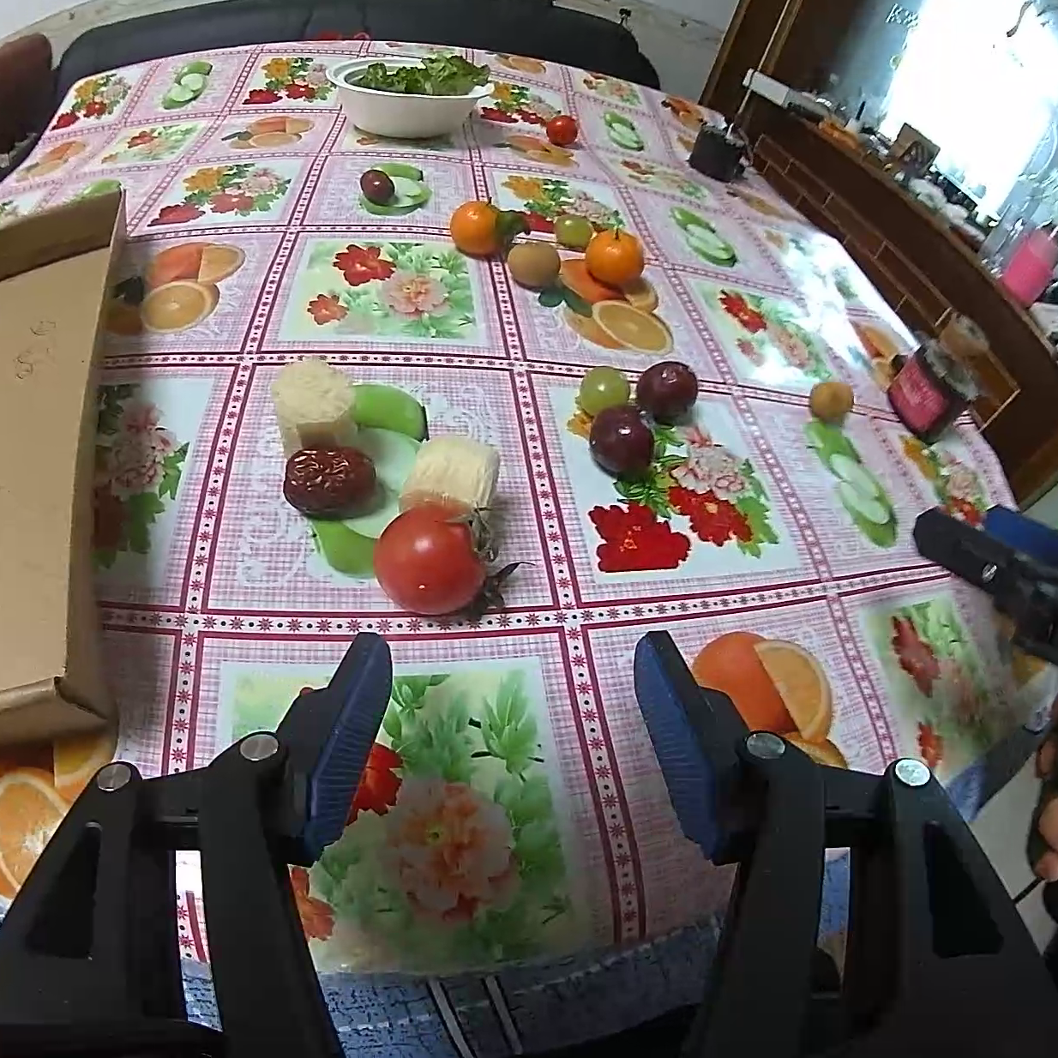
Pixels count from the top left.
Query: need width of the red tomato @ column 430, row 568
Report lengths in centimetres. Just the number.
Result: 3.0
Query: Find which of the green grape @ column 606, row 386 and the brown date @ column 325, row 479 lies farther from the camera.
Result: green grape
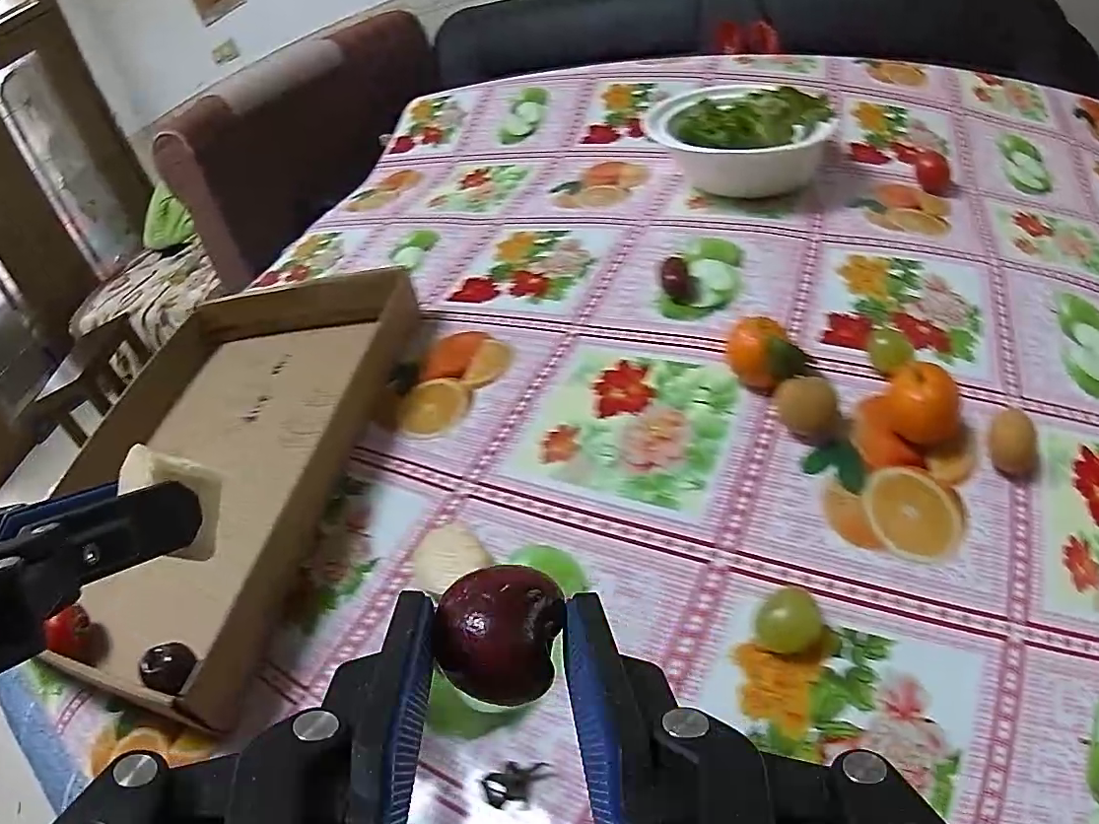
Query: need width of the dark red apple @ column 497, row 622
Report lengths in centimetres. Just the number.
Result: 2.4
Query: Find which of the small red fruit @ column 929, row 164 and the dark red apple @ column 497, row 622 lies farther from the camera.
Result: small red fruit
